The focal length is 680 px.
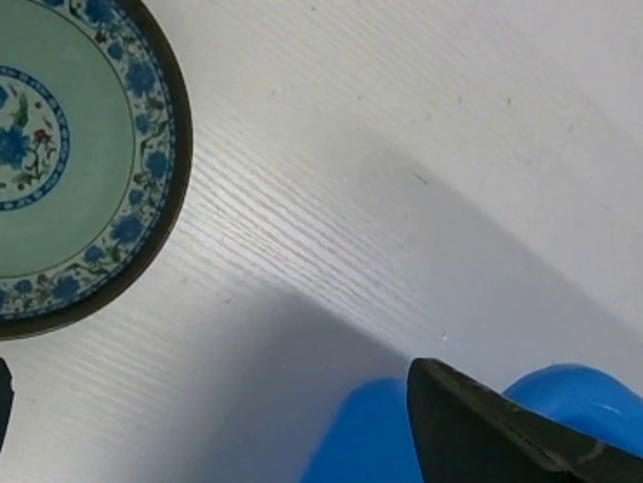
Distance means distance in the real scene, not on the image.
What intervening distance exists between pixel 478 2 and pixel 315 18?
0.091 meters

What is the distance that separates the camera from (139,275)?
262 millimetres

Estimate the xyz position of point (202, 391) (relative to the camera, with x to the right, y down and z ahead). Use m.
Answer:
(-0.053, 0.068, 0.298)

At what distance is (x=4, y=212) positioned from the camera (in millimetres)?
250

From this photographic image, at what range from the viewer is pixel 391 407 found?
293 millimetres

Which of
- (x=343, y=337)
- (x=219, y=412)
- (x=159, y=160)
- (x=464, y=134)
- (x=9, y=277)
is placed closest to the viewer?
(x=9, y=277)

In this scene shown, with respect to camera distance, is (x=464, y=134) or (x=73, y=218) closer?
(x=73, y=218)

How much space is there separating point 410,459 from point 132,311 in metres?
0.127

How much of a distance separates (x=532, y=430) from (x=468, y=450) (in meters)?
0.015

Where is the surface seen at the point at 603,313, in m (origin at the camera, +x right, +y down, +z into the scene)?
(0.163, 0.043, 0.412)

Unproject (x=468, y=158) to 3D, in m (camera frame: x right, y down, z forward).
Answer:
(0.073, -0.041, 0.356)

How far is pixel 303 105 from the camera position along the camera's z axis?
0.311 m

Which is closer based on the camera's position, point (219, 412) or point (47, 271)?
point (47, 271)

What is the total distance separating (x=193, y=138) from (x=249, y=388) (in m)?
0.117

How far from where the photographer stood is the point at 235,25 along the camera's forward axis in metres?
0.293

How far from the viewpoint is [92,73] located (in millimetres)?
262

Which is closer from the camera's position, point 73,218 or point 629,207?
point 73,218

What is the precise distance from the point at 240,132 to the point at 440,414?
196 mm

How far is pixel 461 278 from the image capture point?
361mm

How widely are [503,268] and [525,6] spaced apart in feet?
0.437

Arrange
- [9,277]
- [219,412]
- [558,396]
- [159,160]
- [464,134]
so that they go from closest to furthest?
1. [558,396]
2. [9,277]
3. [159,160]
4. [219,412]
5. [464,134]

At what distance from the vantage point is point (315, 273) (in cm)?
32.0

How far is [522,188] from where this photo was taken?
0.374 m
